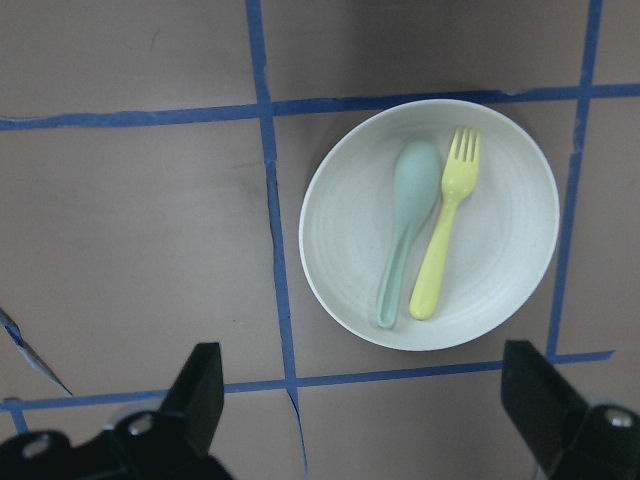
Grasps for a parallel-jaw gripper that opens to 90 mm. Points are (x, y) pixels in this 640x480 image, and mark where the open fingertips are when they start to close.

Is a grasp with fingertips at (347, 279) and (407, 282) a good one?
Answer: No

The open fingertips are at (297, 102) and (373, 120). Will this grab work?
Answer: No

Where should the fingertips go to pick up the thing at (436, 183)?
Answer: [[400, 239], [457, 240]]

